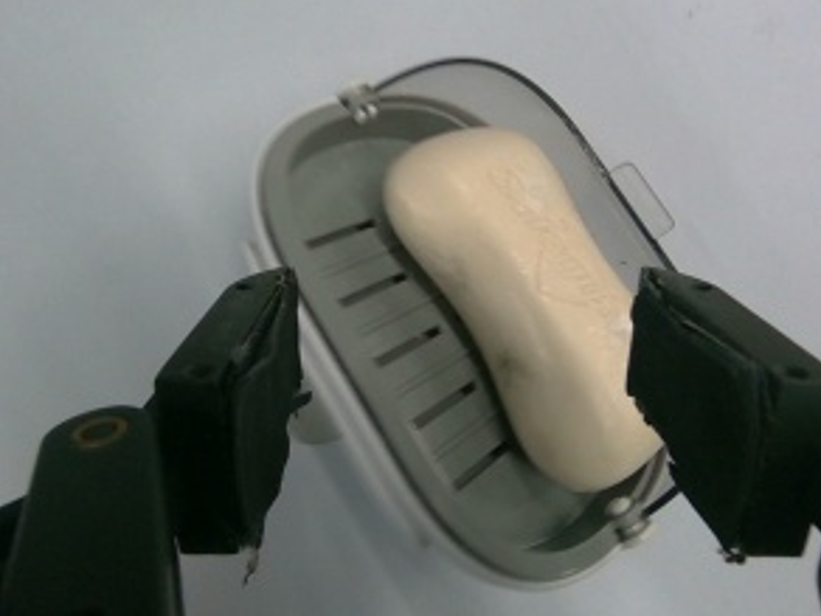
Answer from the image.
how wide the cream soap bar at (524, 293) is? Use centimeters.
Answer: 3.7
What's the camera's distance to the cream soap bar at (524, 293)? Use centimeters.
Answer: 13.9
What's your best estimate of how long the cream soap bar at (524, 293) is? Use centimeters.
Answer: 9.1
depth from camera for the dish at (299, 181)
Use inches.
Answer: 6.0
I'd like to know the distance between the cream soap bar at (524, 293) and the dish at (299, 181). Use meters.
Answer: 0.062
